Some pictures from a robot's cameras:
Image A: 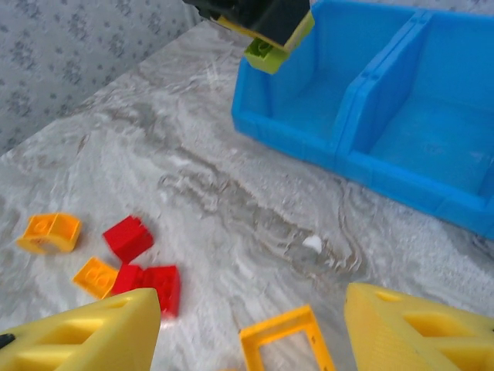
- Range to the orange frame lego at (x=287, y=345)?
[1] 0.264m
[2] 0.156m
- 1
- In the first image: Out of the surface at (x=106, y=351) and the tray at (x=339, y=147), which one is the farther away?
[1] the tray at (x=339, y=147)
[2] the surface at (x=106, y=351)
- 1
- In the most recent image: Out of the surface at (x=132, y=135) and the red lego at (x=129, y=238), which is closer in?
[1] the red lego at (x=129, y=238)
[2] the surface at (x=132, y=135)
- 1
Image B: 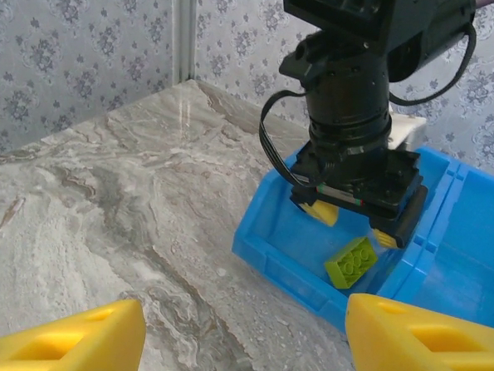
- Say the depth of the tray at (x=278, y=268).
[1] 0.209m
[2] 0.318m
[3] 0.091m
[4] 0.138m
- 2
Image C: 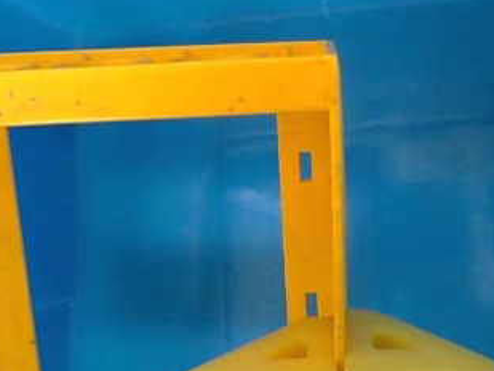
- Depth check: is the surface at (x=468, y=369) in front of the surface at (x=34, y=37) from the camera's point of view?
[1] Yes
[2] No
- 1
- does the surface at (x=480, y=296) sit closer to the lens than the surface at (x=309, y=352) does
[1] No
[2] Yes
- 1
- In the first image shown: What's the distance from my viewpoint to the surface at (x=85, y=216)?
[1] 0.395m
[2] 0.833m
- 1
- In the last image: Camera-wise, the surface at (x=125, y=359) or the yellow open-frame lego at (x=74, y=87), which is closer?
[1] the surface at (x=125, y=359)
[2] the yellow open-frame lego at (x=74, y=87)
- 2
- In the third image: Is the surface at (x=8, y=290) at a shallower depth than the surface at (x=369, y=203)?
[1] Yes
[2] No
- 1
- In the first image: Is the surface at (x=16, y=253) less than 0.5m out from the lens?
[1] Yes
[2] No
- 1
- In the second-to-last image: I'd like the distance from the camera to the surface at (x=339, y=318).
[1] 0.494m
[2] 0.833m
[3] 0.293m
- 3
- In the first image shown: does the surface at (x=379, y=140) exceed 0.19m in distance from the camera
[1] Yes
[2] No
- 1
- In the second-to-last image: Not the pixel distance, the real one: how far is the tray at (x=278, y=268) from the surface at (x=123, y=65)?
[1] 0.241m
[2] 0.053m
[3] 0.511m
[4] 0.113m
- 3
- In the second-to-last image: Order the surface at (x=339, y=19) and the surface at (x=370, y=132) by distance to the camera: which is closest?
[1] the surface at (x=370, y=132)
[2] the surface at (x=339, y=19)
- 2
